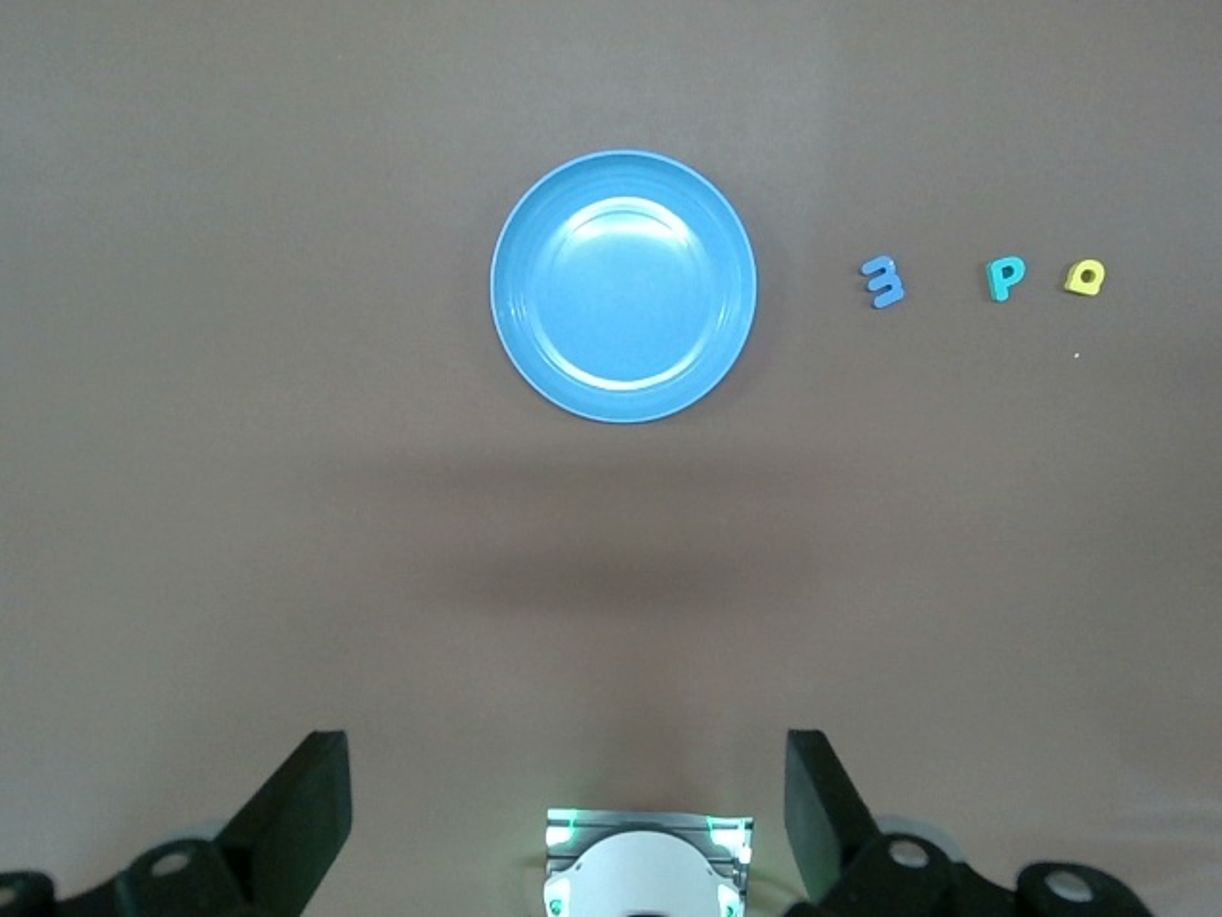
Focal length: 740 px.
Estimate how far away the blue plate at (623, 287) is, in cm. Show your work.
Actual size ≈ 19.8 cm
Opposite edges: (623, 151), (623, 423)
Apparent size = 423 - 151 = 272 px
Distance from the camera = focal length * actual size / apparent size = 740 * 19.8 / 272 = 53.9 cm
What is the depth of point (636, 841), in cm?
68.2
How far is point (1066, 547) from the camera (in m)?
0.626
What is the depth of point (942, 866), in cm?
10.2
